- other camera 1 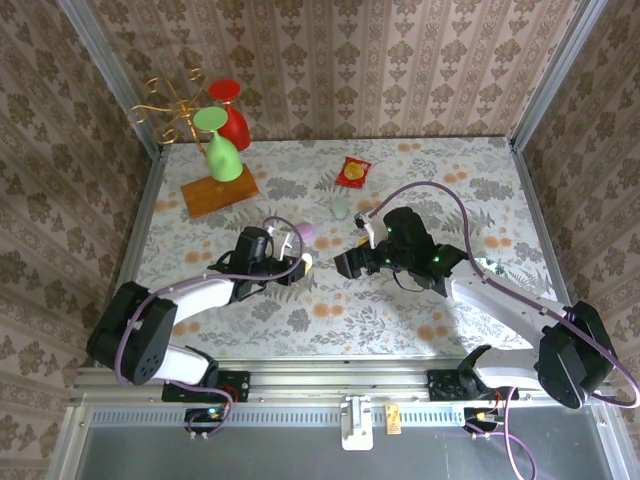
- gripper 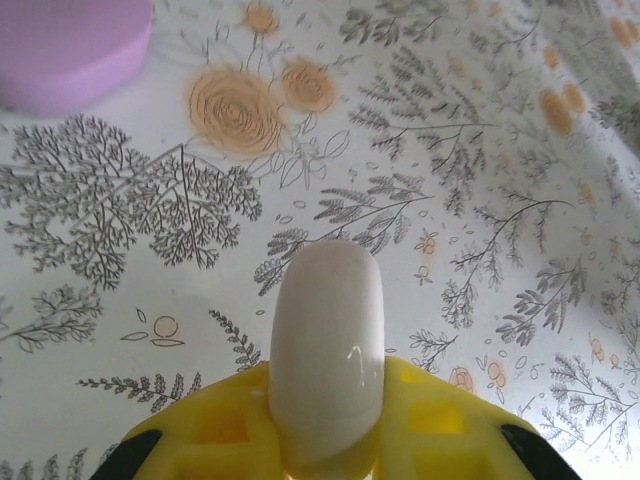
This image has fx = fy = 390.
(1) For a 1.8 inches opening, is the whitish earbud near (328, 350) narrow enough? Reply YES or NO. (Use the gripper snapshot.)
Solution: YES
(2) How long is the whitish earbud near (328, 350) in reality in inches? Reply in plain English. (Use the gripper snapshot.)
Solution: Maybe 1.5 inches.
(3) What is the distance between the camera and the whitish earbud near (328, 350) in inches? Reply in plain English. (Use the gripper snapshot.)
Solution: Looks like 2.4 inches.
